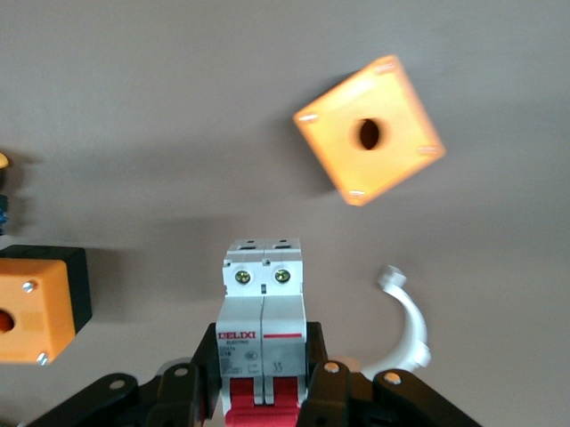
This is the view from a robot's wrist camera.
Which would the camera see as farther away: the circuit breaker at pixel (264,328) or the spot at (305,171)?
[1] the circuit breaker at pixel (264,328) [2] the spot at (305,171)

[2] the spot at (305,171)

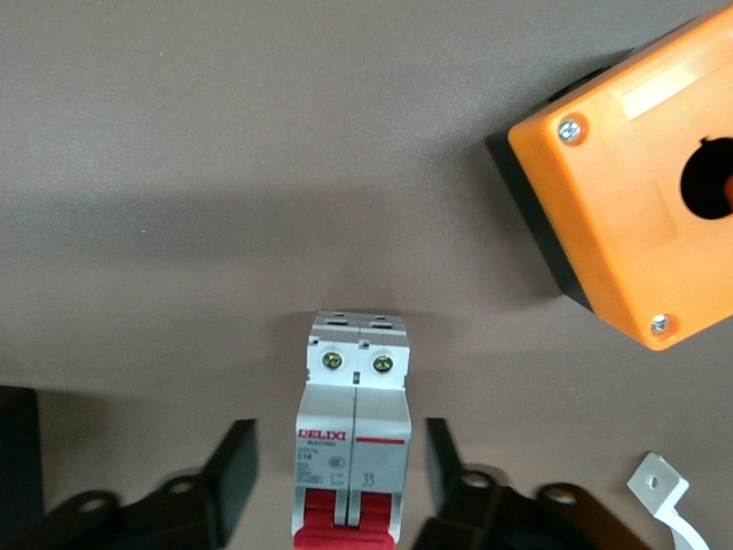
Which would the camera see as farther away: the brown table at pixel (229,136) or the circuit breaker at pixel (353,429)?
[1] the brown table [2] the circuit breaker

[1] the brown table

